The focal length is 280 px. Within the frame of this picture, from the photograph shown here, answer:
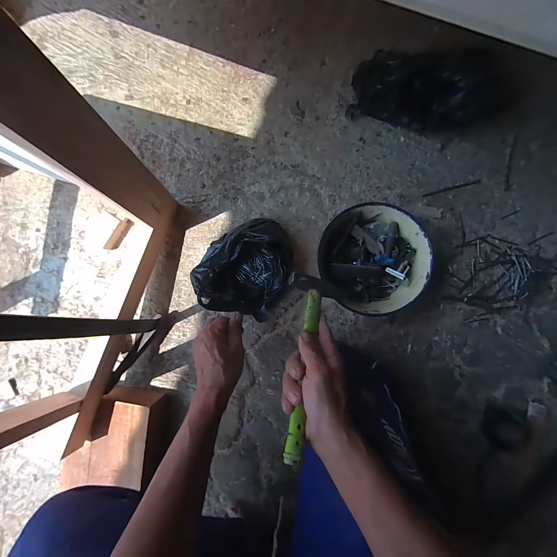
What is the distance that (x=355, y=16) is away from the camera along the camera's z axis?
540 mm

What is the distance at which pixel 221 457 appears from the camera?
554 millimetres

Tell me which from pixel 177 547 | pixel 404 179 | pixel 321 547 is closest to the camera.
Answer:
pixel 177 547

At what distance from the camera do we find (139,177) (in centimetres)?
42.1

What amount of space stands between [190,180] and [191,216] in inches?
2.88

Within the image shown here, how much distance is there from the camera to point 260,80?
552 mm

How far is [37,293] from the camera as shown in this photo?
0.58 meters

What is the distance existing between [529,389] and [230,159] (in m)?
0.72

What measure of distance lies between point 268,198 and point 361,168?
19.0 centimetres

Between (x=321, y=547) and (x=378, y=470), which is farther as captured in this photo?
(x=321, y=547)

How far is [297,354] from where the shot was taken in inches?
14.22

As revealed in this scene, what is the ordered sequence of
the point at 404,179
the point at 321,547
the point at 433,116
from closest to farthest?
the point at 321,547 < the point at 433,116 < the point at 404,179

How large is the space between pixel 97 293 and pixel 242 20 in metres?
0.63

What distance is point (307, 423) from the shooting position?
0.33 meters

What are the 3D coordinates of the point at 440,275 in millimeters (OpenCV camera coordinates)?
(307, -6, 526)

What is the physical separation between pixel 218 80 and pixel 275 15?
0.561 ft

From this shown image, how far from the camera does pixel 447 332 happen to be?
0.54 m

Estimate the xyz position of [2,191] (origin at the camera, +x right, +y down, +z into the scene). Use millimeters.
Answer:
(-584, -183, 587)

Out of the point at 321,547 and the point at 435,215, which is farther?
the point at 435,215

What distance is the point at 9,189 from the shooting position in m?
0.59

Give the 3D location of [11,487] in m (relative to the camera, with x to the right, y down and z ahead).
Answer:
(-0.556, 0.436, 0.578)

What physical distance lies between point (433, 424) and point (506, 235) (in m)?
0.38

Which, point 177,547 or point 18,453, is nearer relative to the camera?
point 177,547
